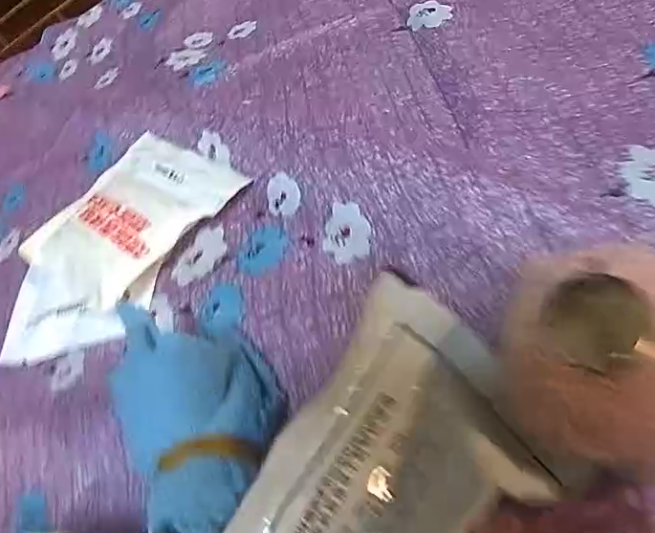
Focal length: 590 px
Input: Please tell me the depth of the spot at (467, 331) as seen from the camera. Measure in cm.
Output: The camera is 13.0 cm from the spot at (467, 331).
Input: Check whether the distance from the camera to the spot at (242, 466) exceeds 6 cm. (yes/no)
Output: yes
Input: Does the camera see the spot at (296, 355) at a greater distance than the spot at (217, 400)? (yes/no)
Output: yes
